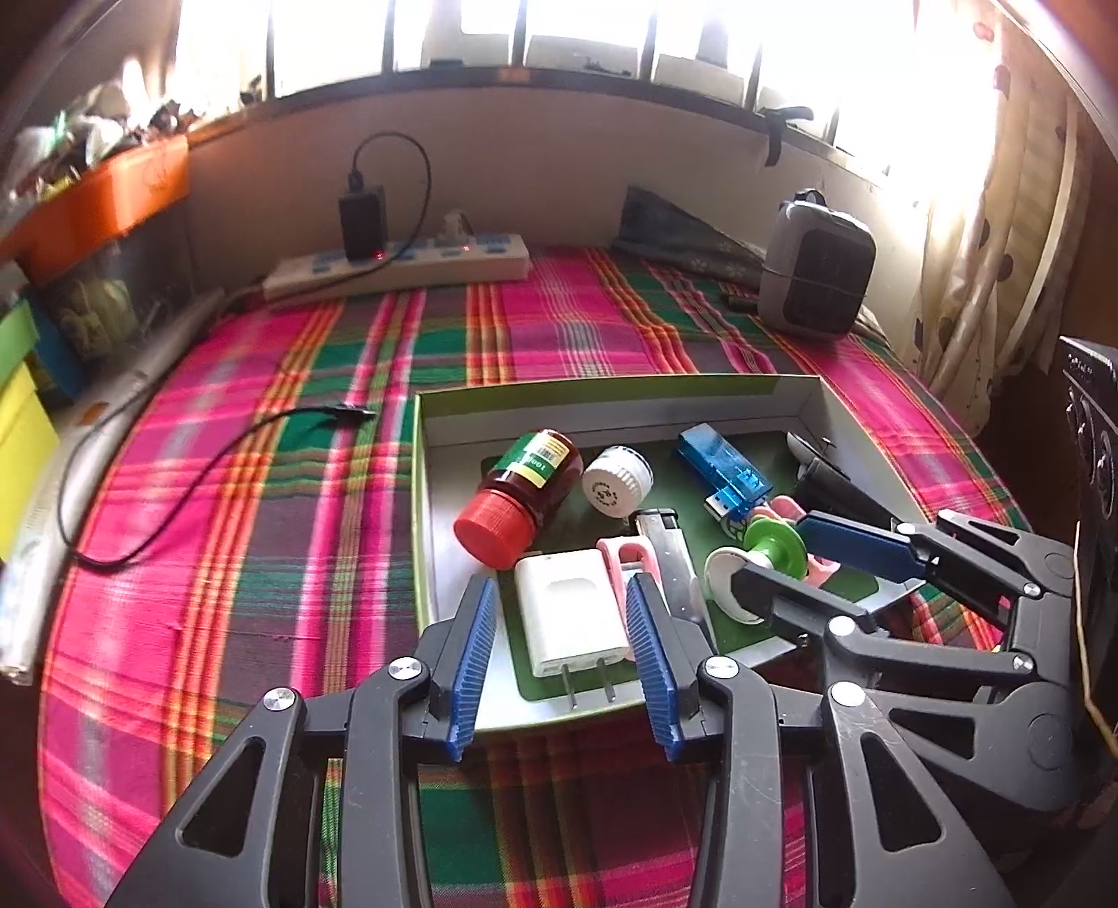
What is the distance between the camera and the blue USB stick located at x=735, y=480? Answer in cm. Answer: 19.4cm from the camera.
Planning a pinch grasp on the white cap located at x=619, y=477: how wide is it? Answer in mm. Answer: 30mm, roughly.
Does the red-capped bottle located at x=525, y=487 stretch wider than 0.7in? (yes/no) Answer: Yes
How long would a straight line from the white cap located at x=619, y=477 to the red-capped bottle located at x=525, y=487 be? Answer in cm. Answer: roughly 3.9cm
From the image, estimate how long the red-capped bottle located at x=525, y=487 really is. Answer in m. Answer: Estimated 0.061m.
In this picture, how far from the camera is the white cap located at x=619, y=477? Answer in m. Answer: 0.173m from the camera.
